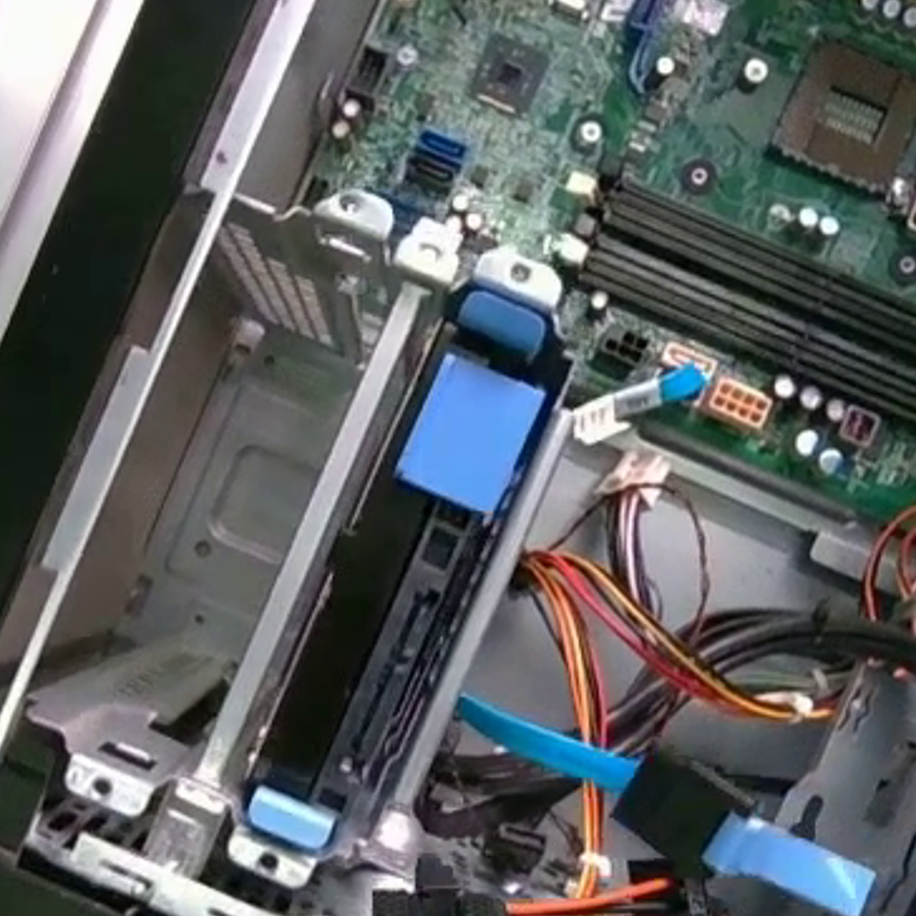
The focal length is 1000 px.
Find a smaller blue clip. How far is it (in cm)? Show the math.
Location: (293, 816)
Opposite edges: (247, 804), (331, 837)
Size in the image = √((331 - 247)² + (837 - 804)²) = 90 px
True size ≈ 1.7 cm
Distance from the camera = focal length × true size / size in the image = 1000 × 1.7 / 90 = 18.9 cm
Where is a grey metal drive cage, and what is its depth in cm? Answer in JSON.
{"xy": [227, 512], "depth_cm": 34.9}
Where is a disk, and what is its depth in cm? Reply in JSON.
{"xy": [439, 572], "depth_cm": 19.8}
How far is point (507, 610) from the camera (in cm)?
34.3
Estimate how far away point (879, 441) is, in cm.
32.8
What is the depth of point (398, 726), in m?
0.20
